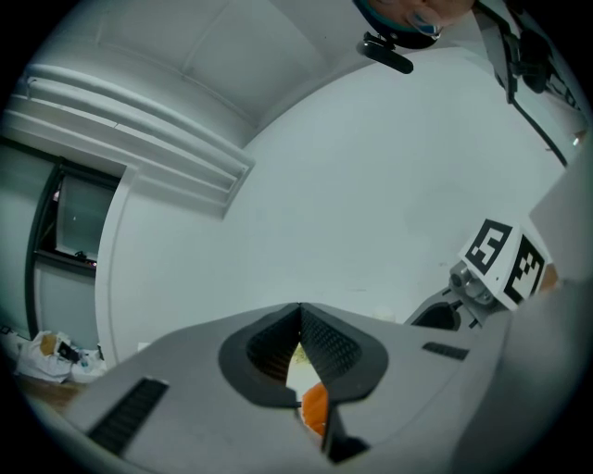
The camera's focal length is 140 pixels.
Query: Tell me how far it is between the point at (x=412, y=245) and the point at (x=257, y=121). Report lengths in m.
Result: 2.404 m
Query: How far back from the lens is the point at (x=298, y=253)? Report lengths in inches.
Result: 25.2 in
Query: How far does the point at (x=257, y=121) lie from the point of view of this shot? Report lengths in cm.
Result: 171.8 cm
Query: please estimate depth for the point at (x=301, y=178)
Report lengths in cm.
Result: 74.0 cm
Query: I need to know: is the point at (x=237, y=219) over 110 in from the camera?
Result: nope
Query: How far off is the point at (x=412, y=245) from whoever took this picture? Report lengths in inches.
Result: 14.4 in
